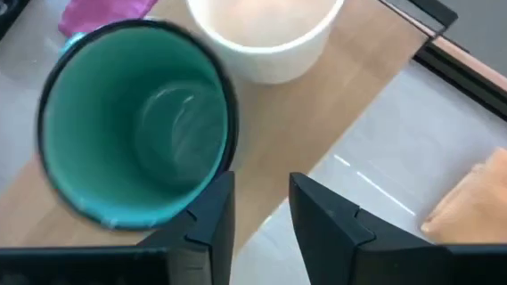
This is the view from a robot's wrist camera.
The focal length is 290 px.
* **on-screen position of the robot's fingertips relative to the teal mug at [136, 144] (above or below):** below
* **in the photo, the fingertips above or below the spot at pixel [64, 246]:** above
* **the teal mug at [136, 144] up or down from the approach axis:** down
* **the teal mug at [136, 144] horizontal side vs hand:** left
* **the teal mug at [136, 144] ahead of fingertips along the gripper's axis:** 11.2 centimetres
